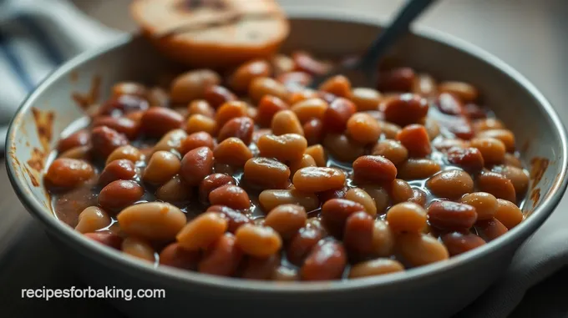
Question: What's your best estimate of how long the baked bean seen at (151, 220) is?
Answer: 0.018 m.

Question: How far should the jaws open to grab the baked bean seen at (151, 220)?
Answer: 0.010 m.

